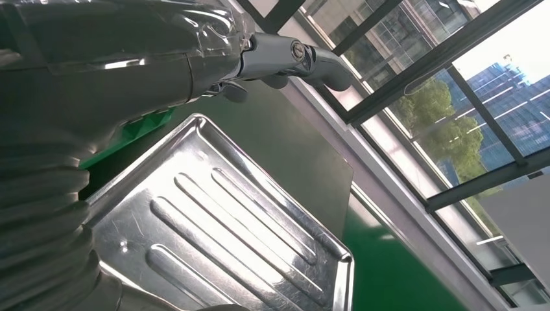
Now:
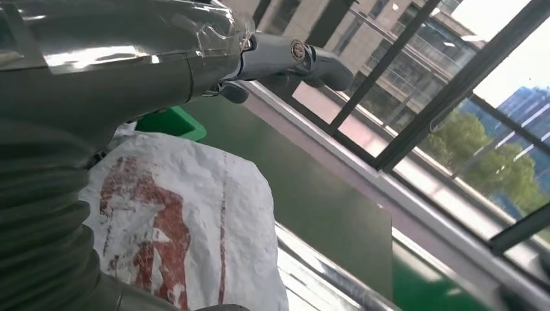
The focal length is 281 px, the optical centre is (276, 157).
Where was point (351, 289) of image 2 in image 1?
[312, 227]
